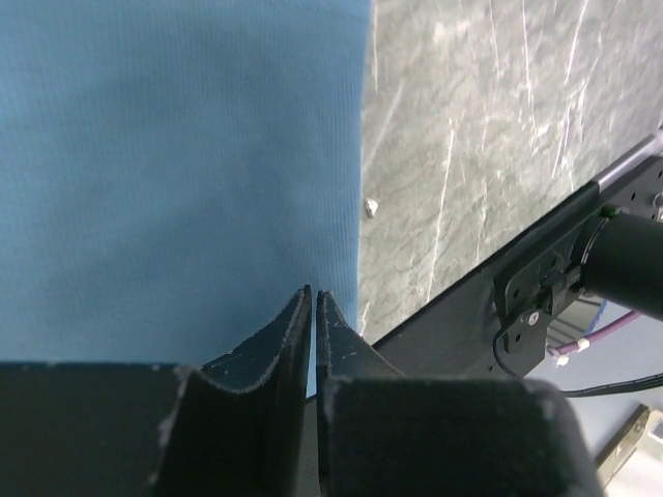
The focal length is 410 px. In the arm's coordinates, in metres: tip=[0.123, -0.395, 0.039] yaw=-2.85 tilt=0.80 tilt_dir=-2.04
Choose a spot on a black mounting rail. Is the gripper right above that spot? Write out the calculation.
Black mounting rail: at (487, 300)
Going straight down, the gripper lands at: (290, 283)
Offset right in the image ≈ 0.143 m
Offset up in the image ≈ -0.048 m
Image right, in the arm's axes = (cos(yaw), sin(yaw)) = (cos(-2.85), sin(-2.85)) = (-0.958, -0.287)
Image up, in the arm's axes = (-sin(yaw), cos(yaw)) = (0.287, -0.958)
Move = offset right × image right + offset up × image up = 0.143 × (-0.958, -0.287) + (-0.048) × (0.287, -0.958) = (-0.151, 0.005) m
New position = tip + move = (0.123, -0.395) + (-0.151, 0.005) = (-0.028, -0.390) m
Distance to move = √((-0.151)² + 0.005²) = 0.151 m
Lined up (within 0.02 m)? 0.151 ≥ 0.02, so no
